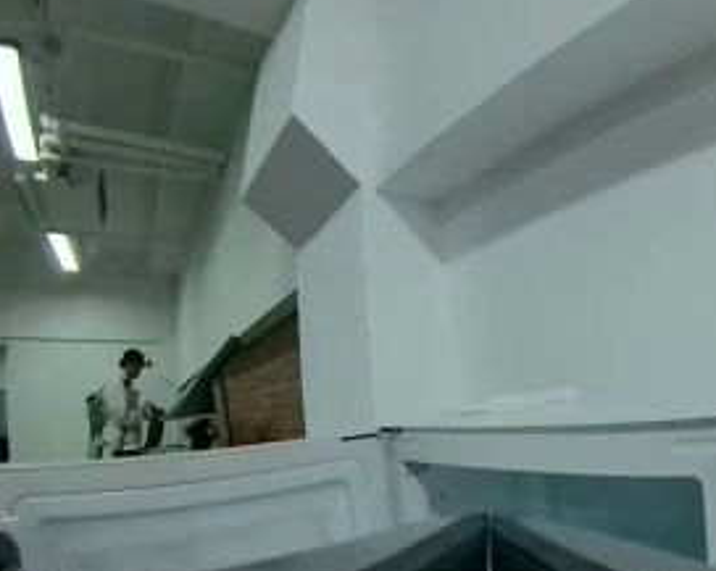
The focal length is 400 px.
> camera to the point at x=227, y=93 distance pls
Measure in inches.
111.3 inches
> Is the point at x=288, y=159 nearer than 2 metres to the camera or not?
Yep
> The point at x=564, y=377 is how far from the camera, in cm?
56.4 centimetres
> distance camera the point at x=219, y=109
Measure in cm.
297.0 centimetres
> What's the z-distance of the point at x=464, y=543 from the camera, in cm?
8.5 centimetres
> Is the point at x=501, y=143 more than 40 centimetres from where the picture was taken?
Yep
